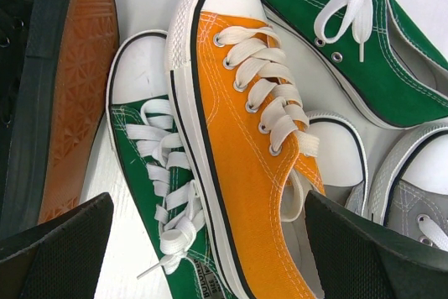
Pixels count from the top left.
Starting at the green shoe at pixel 404,86 and applying the offset to the orange shoe at pixel 241,118 twice, on which side of the orange shoe at pixel 241,118 do you land, right or left?
Left.
To narrow the gap between the orange shoe at pixel 241,118 and the green shoe at pixel 404,86 by nudging only the green shoe at pixel 404,86, which side of the green shoe at pixel 404,86 do you touch, left or right, in the camera's view?
Right.
